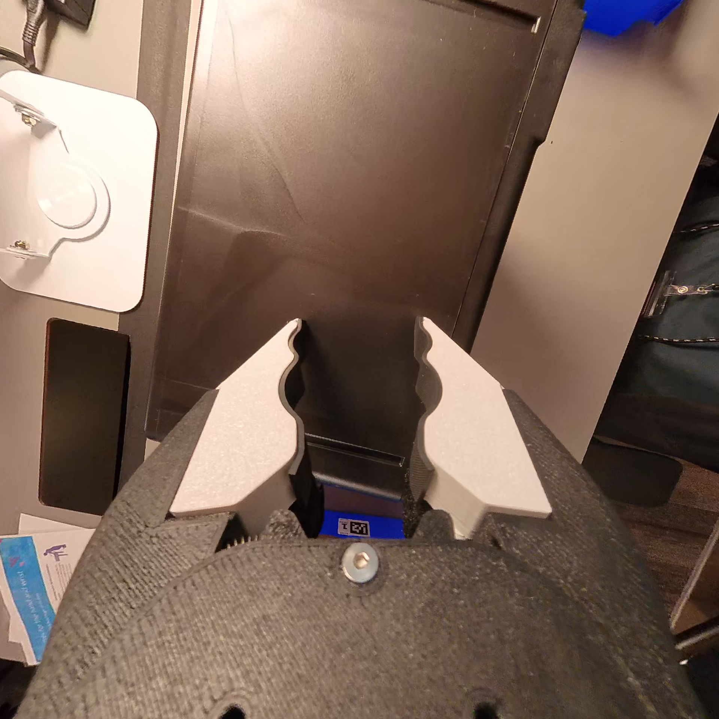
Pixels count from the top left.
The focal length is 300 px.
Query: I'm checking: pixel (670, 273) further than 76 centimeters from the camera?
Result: No.
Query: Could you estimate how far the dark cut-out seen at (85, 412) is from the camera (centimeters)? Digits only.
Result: 38.2
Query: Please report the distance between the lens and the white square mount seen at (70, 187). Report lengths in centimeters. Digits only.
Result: 32.9
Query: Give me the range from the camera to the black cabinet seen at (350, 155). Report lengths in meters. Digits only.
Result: 0.140
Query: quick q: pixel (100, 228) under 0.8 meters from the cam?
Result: Yes.
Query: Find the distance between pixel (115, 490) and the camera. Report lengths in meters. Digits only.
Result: 0.404
